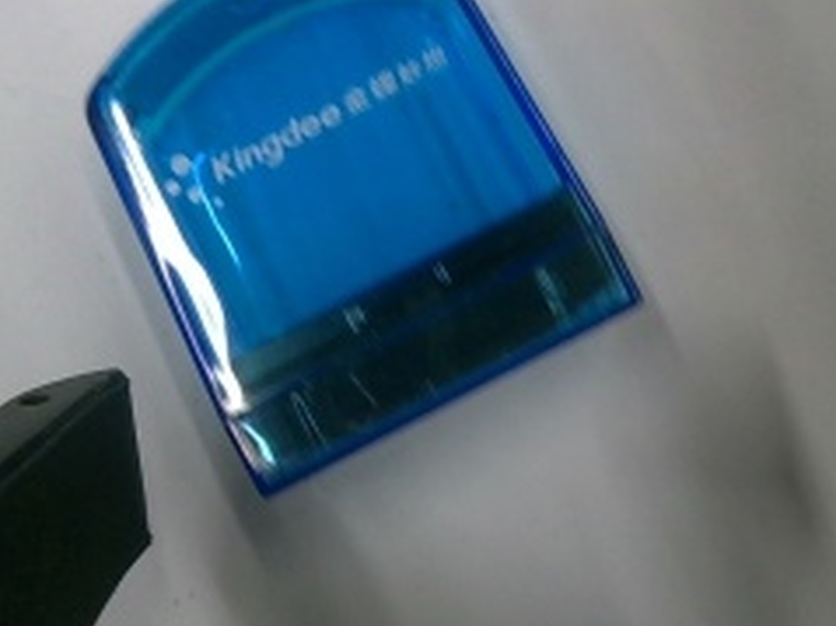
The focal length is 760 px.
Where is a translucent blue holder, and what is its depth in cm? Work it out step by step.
Position in the image: (376, 239)
Edge pixels: (160, 275), (523, 87)
Size in pixels = sqrt((523 - 160)**2 + (275 - 87)**2) = 409 px
Actual size ~ 5.0 cm
Distance = focal length * actual size / size in pixels = 760 * 5.0 / 409 = 9.3 cm
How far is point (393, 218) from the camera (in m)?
0.09
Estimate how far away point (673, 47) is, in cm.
11.0
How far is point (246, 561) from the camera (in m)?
0.11
